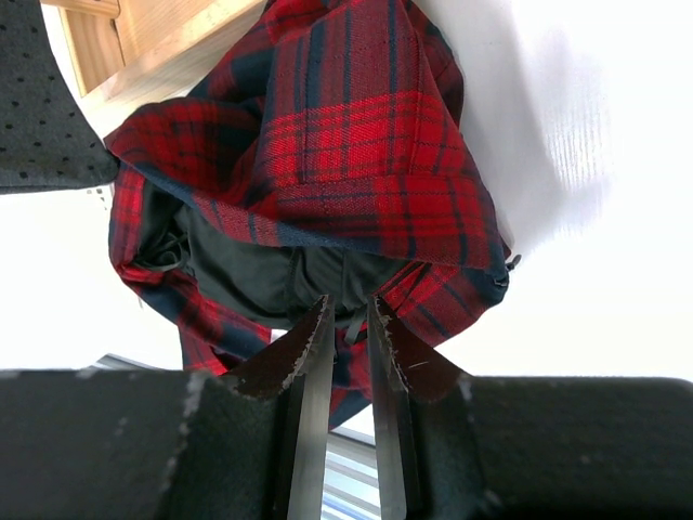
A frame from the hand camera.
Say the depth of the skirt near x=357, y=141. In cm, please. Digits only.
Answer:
17
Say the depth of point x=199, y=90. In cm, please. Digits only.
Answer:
32
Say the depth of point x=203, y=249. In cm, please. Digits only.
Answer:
31
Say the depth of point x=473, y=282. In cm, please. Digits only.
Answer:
20
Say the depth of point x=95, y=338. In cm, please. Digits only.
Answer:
64
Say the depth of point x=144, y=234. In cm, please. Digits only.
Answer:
34
